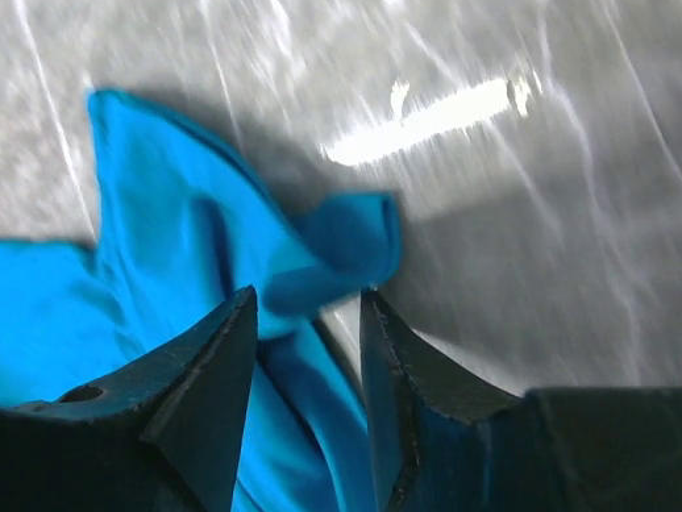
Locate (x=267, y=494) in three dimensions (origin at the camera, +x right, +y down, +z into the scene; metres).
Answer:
(-0.025, 0.081, 0.178)

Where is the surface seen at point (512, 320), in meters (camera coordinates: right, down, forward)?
(0.042, 0.016, 0.128)

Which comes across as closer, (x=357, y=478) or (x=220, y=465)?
(x=220, y=465)

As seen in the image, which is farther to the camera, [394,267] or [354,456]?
[354,456]

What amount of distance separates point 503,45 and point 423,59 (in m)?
0.018

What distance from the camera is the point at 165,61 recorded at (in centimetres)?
16.7

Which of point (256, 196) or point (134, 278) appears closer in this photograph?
point (256, 196)

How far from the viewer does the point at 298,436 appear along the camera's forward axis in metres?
0.173

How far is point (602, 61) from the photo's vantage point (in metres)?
0.096

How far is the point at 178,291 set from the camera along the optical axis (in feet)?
0.606

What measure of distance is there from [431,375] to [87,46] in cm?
18.2

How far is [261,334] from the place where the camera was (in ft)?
0.549

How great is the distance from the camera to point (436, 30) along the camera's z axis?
0.367 ft

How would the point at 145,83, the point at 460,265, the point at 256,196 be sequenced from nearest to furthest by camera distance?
the point at 460,265, the point at 256,196, the point at 145,83

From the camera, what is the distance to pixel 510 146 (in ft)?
0.369

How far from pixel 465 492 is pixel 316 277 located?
10.0 centimetres

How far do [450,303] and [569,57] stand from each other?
6.5cm

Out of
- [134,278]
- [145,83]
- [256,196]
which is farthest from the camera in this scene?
[134,278]

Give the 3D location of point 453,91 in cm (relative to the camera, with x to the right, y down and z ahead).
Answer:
(2.5, -3.7, 11.5)

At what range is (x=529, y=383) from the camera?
13.2 centimetres

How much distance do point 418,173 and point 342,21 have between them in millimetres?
41

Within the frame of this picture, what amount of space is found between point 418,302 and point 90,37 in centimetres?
15.5

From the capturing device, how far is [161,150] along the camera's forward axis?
0.173 meters
